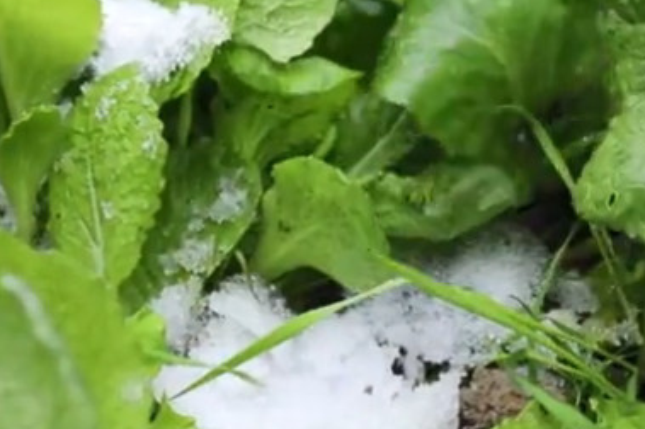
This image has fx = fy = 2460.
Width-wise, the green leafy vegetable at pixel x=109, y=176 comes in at 51 mm.
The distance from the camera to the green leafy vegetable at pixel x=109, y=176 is 1170 mm.
